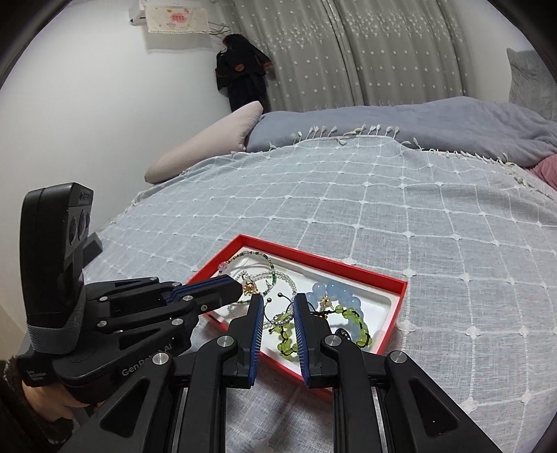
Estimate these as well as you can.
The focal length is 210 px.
Which one's further back, pixel (262, 292) or pixel (254, 80)? Answer in a sentence.
Comparing pixel (262, 292) with pixel (254, 80), the object at greater depth is pixel (254, 80).
Which one's further back, pixel (381, 337) or pixel (381, 293)? Answer in a sentence.
Comparing pixel (381, 337) with pixel (381, 293), the object at greater depth is pixel (381, 293).
Which one's further back, pixel (323, 84) or pixel (193, 73)? Answer in a sentence.
Comparing pixel (323, 84) with pixel (193, 73), the object at greater depth is pixel (323, 84).
Depth estimate for pixel (299, 286), please. Answer in a sentence.
Pixel (299, 286) sits 18.4cm from the camera.
How long would a straight line from pixel (323, 84) to pixel (299, 286) be? Answer in a sentence.
The vector from pixel (323, 84) to pixel (299, 286) has a length of 229.6cm.
How much distance lies between pixel (262, 292) and pixel (381, 337), point to point? Answer in a sentence.
As the crow flies, pixel (262, 292) to pixel (381, 337) is 11.2cm.
Measure the straight-line distance from pixel (381, 293) to pixel (254, 80). Answer in a sentence.
Going straight from pixel (381, 293) to pixel (254, 80) covers 242.0cm.
